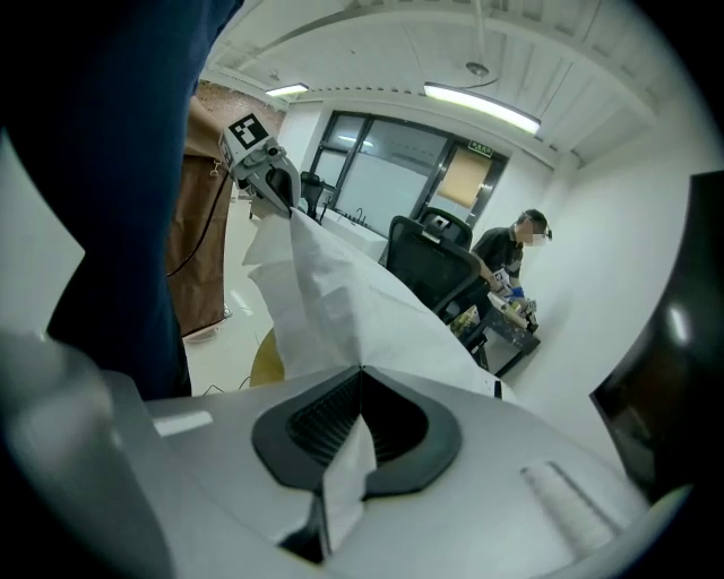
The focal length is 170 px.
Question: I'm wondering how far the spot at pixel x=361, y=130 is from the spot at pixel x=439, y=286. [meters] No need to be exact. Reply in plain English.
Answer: The actual distance between the spot at pixel x=439, y=286 and the spot at pixel x=361, y=130 is close to 3.5 meters.

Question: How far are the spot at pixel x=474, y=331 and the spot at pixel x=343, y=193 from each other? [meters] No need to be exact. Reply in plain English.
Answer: The vector from the spot at pixel x=474, y=331 to the spot at pixel x=343, y=193 has a length of 3.2 meters.

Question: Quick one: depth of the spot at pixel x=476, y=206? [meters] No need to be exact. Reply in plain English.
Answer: Seen from the camera, the spot at pixel x=476, y=206 lies at a depth of 2.2 meters.

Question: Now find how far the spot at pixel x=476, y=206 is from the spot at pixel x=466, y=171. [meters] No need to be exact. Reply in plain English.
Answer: The direct distance between the spot at pixel x=466, y=171 and the spot at pixel x=476, y=206 works out to 0.6 meters.

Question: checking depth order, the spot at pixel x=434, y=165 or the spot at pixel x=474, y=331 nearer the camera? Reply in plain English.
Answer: Out of the spot at pixel x=434, y=165 and the spot at pixel x=474, y=331, closest to the camera is the spot at pixel x=474, y=331.

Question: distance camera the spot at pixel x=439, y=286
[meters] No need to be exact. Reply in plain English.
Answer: From the lens, the spot at pixel x=439, y=286 is about 0.8 meters away.

